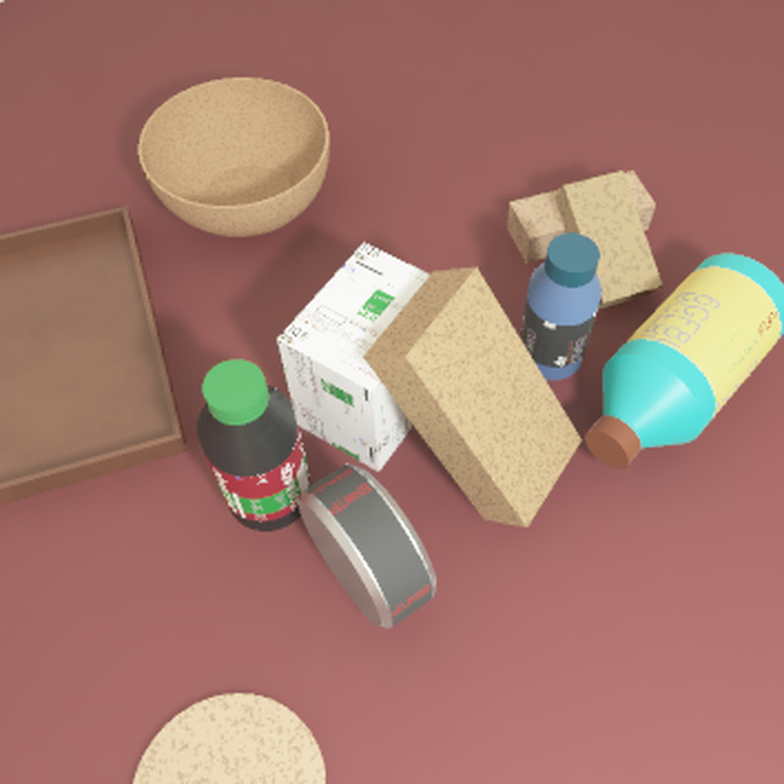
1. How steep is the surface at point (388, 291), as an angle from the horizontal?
0 degrees
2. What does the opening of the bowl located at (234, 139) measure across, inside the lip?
12.6 cm
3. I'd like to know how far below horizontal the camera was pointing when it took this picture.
57 degrees
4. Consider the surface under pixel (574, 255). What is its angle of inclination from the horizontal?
0 degrees
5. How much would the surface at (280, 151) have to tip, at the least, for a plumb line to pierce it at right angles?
46 degrees
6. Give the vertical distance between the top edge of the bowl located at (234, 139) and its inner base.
5.5 cm
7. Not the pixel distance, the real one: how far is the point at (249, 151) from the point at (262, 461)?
32.0 cm
